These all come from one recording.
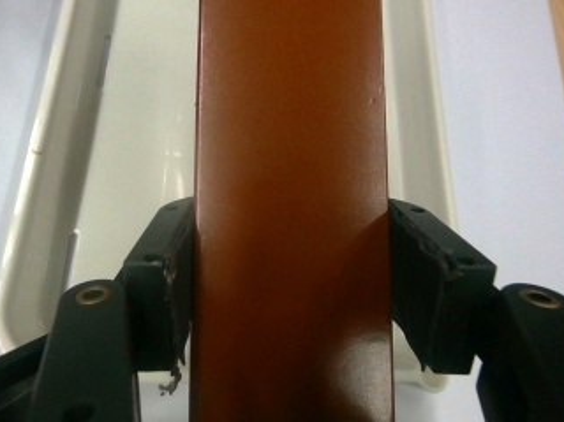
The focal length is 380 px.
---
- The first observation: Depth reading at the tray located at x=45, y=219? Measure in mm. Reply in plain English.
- From the lens, the tray located at x=45, y=219 is about 157 mm away.
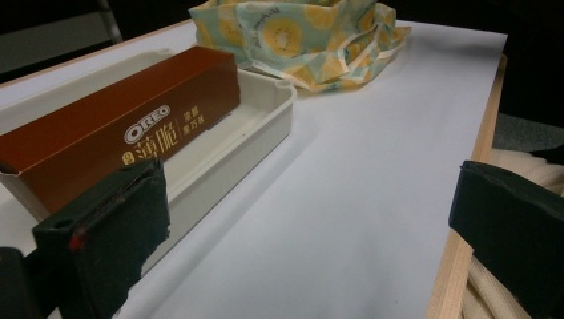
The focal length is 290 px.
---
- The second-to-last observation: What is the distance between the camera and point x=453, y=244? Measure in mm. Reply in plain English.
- The distance from the camera to point x=453, y=244 is 77 mm.
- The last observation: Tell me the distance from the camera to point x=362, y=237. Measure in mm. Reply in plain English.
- The range from the camera to point x=362, y=237 is 186 mm.
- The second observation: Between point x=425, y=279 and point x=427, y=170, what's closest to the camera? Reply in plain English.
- Of point x=425, y=279 and point x=427, y=170, the shallower in depth is point x=425, y=279.
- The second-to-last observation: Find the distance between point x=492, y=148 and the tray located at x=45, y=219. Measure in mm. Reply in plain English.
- A straight line from point x=492, y=148 to the tray located at x=45, y=219 would be 286 mm long.
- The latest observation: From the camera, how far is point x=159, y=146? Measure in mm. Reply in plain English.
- The camera is separated from point x=159, y=146 by 229 mm.
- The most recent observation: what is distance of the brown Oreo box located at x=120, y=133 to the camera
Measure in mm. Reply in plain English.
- The picture puts the brown Oreo box located at x=120, y=133 at a depth of 197 mm.
